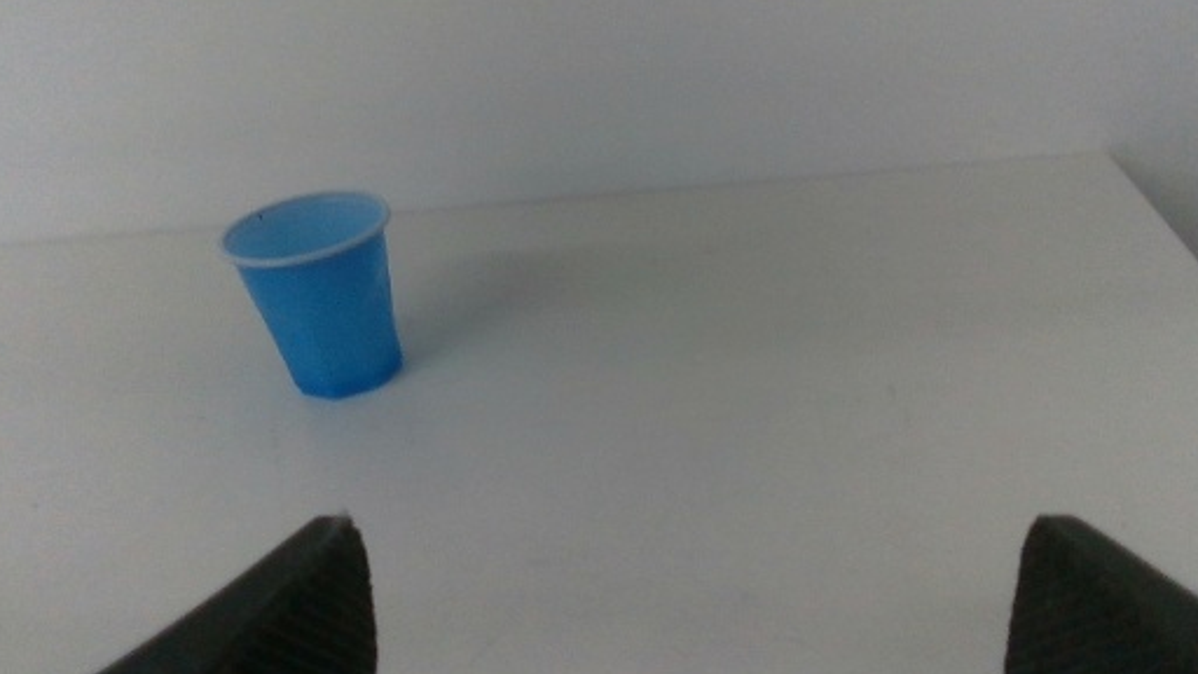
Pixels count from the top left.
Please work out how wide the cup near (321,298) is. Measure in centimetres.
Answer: 5.7 centimetres.
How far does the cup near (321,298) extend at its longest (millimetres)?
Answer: 93 millimetres.
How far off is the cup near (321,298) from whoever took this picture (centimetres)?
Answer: 44.2 centimetres.
